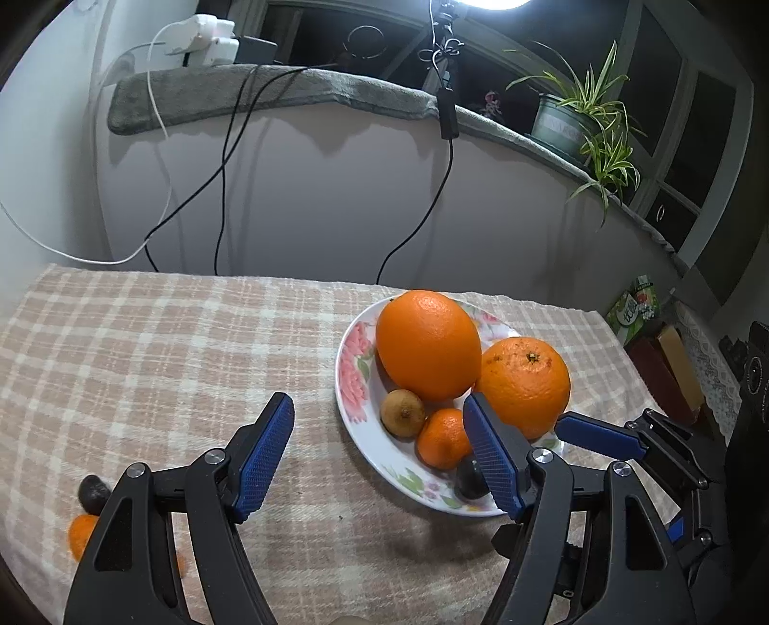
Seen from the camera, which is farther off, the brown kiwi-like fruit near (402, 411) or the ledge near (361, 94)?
ledge
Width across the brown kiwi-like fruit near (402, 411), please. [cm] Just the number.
2.6
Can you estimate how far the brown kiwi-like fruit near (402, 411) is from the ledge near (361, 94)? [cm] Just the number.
33.3
